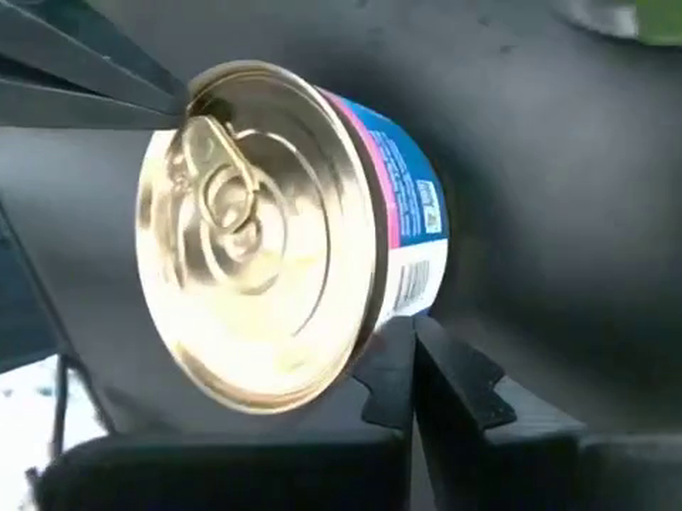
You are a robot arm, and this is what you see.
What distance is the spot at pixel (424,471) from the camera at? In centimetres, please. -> 14.0 cm
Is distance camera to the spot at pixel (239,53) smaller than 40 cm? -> yep
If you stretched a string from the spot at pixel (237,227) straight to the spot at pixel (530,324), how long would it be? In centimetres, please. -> 8.0 cm
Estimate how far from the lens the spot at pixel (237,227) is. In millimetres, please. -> 123 mm
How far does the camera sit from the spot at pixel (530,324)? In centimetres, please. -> 11.6 cm
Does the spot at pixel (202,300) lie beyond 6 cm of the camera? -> yep
